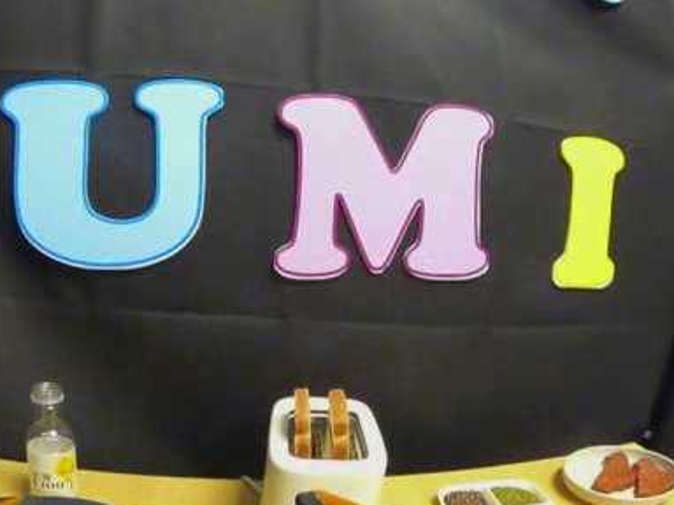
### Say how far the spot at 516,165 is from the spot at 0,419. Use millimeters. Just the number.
887

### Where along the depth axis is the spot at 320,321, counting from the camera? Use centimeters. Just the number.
78.3

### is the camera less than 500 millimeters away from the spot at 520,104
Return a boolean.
False

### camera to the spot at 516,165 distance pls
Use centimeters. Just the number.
80.8

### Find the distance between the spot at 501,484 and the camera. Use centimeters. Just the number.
70.6

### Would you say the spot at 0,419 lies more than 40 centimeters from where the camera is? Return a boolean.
True

